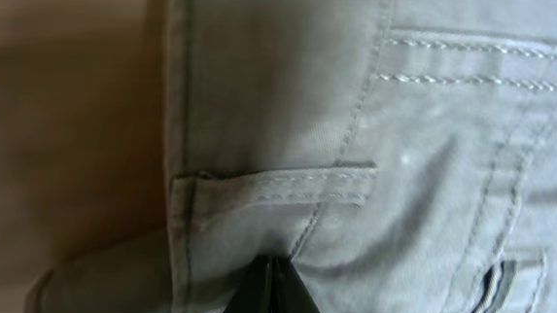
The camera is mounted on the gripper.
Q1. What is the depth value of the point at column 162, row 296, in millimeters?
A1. roughly 93 mm

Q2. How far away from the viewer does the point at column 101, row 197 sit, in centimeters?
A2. roughly 8 cm

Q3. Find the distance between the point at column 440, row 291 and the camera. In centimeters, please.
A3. roughly 13 cm

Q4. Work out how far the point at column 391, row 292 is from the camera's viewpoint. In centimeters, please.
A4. roughly 12 cm

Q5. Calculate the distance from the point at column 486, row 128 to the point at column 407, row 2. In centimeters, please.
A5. roughly 5 cm

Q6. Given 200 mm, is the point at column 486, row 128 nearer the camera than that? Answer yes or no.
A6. yes

